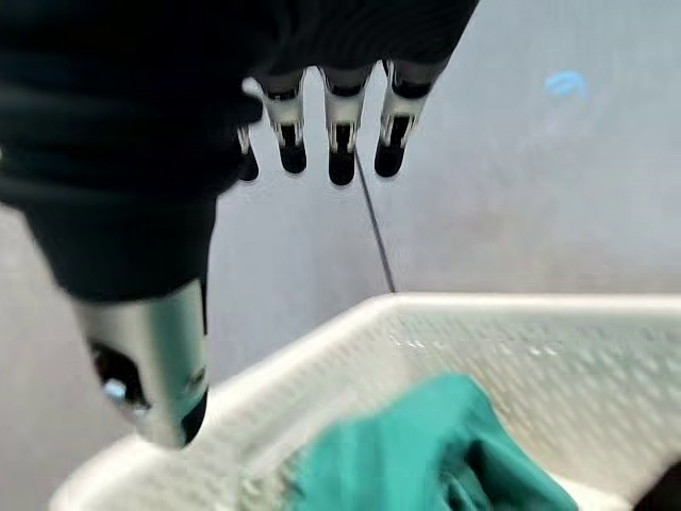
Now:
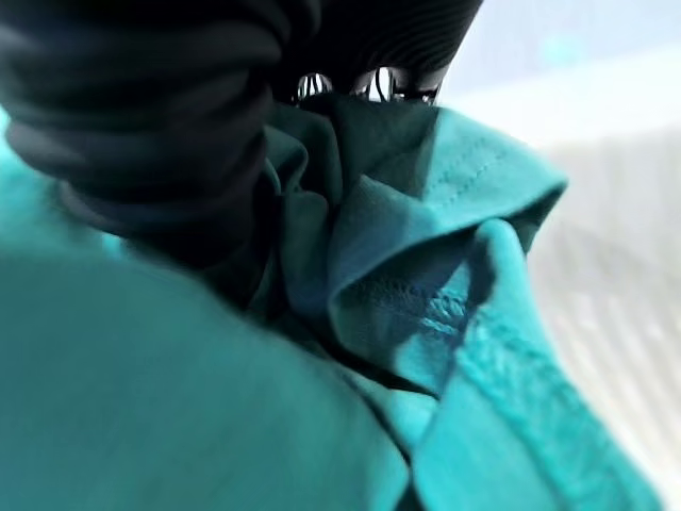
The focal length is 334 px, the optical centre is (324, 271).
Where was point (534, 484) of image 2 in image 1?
out of view
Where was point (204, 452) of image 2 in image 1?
out of view
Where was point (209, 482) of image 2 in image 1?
out of view
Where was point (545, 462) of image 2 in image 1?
out of view
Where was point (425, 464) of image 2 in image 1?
out of view
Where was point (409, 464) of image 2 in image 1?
out of view
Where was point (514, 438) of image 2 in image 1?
out of view
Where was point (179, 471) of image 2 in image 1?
out of view
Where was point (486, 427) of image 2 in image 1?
out of view
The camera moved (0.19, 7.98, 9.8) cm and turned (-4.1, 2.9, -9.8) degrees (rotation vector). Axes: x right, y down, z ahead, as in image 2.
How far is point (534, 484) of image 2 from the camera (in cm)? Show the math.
Match in image 1: out of view, so can't triangulate
Depth by eye: about 4.6 cm
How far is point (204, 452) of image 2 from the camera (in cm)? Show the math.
Match in image 1: out of view, so can't triangulate
Depth by eye: about 4.4 cm
